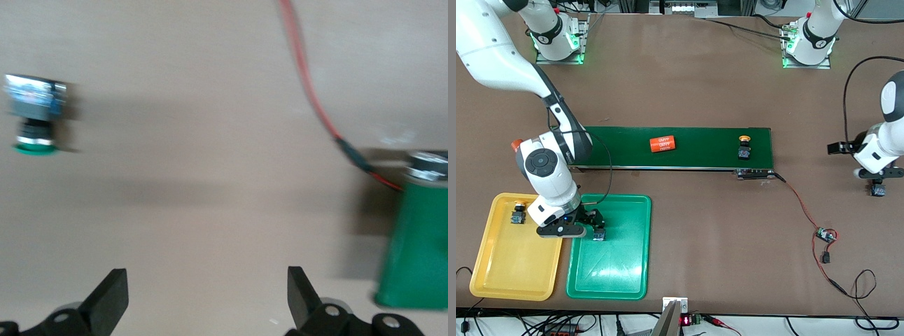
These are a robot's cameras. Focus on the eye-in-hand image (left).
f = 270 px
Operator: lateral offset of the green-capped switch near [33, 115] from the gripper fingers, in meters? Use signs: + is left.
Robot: +0.18
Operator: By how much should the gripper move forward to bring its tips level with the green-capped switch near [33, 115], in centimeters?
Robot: 11
